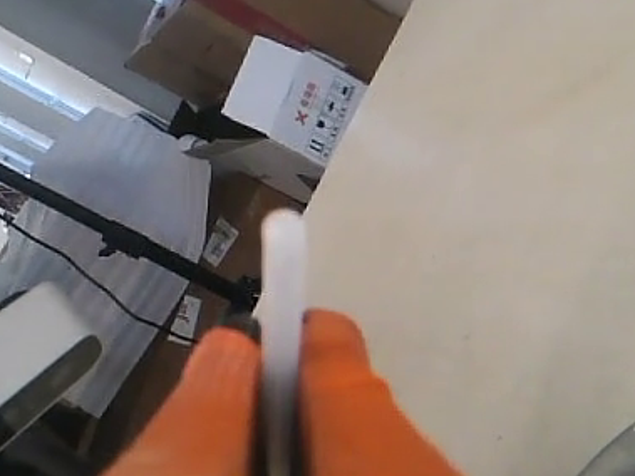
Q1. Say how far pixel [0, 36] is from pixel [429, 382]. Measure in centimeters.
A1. 348.2 cm

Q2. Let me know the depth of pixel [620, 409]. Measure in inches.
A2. 16.3 in

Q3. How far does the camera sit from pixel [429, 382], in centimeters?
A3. 56.8 cm

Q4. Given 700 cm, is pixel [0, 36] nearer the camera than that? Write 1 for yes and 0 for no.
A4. 1

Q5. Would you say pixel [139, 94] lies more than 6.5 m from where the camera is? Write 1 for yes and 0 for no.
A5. 0

